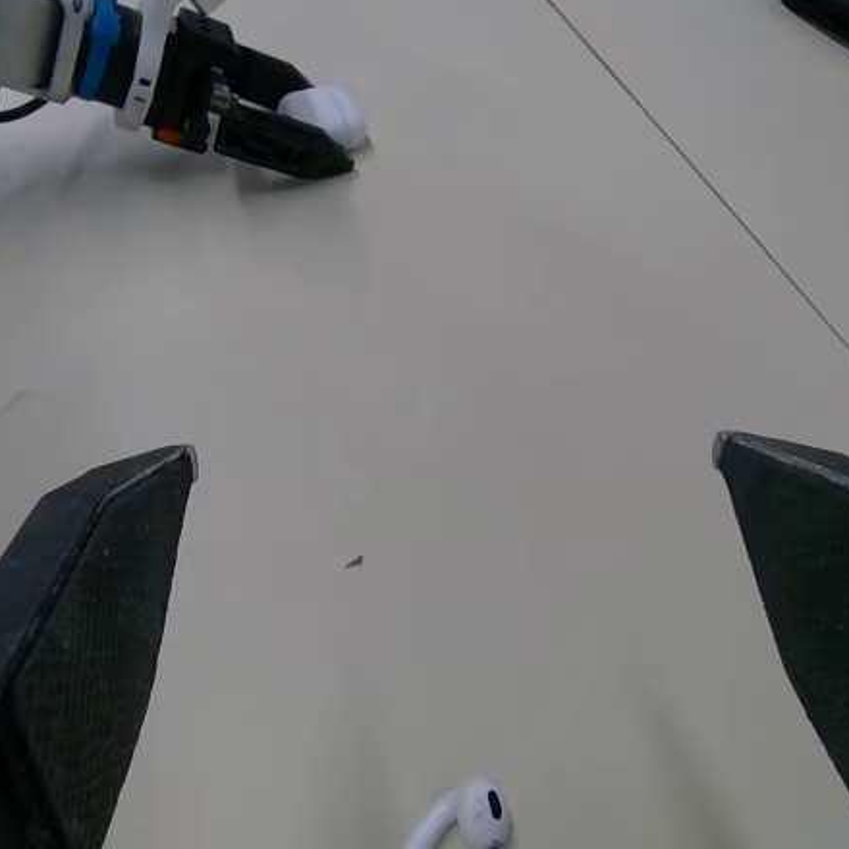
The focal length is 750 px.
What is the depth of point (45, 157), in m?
0.402
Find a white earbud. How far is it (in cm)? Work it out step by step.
Location: (325, 107)
Opposite edges: (296, 93), (365, 130)
Apparent span = sqrt((365 - 296)**2 + (130 - 93)**2) = 78 px
Actual span ~ 4.2 cm
Depth = focal length * actual span / apparent span = 750 * 4.2 / 78 = 40.4 cm
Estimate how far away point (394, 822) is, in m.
0.198
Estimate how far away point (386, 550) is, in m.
0.251
